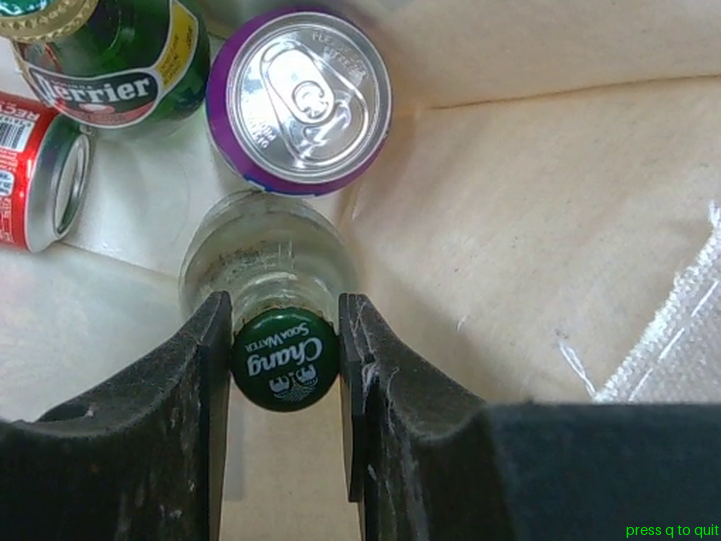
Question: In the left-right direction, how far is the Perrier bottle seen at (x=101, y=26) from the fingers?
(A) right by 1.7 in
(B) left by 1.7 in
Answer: B

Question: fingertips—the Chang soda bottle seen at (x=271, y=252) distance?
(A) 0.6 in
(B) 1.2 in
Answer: B

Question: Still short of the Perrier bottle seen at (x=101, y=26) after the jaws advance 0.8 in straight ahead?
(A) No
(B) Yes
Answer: B

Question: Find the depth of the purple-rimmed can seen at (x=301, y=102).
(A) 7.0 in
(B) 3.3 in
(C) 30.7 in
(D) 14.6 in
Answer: A

